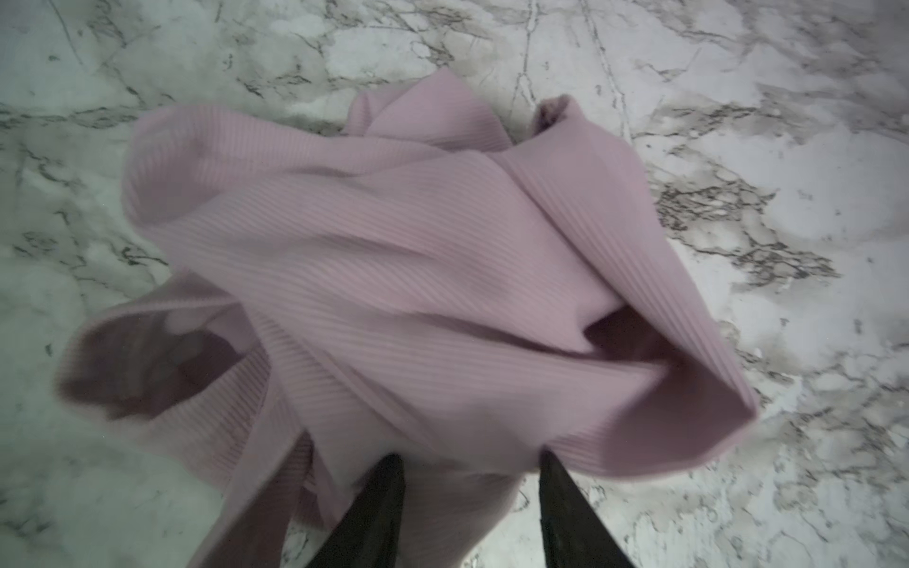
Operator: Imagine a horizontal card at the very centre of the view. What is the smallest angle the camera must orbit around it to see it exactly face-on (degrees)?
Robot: 14
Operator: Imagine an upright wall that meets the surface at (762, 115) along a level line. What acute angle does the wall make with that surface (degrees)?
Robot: 90
